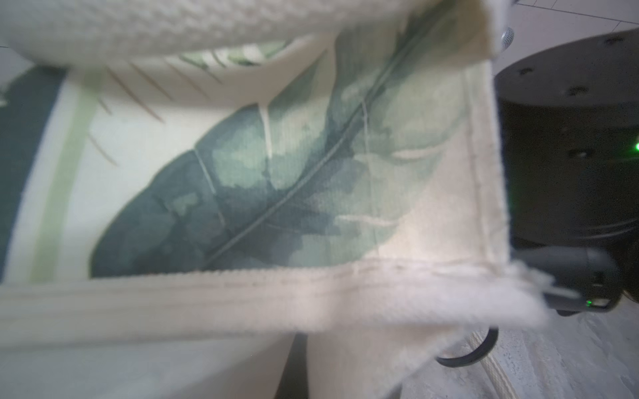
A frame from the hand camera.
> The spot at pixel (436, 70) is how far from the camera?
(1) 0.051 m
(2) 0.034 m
(1)
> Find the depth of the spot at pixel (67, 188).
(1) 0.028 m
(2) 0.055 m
(2)
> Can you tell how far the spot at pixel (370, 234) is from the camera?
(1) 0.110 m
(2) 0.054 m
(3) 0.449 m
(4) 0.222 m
(2)
